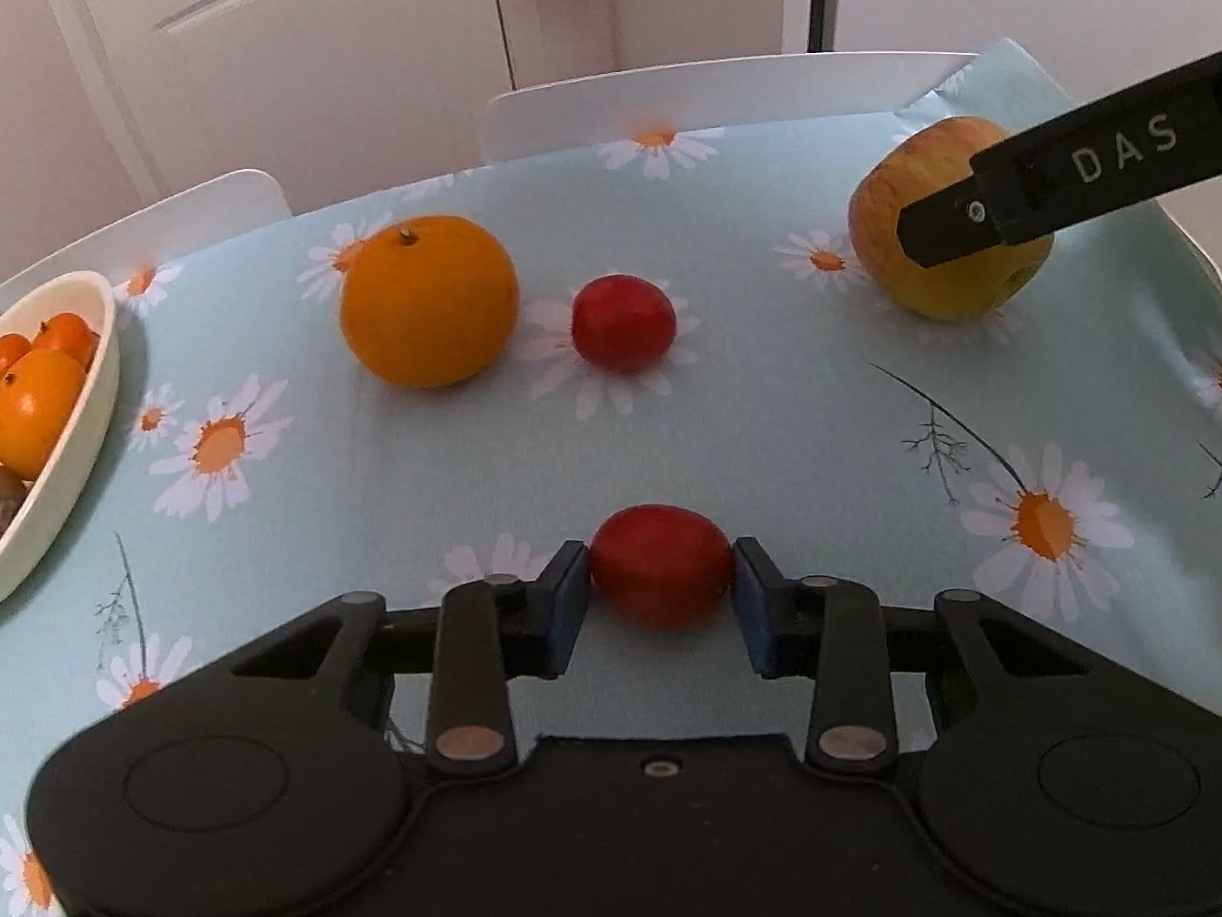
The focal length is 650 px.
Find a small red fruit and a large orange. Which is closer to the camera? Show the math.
Small red fruit: at (660, 573), depth ≈ 13.8 cm
Large orange: at (427, 300), depth ≈ 17.8 cm
Comparison: 13.8 < 17.8
Answer: small red fruit
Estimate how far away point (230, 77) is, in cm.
86.2
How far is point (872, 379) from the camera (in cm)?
20.4
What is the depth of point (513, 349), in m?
0.218
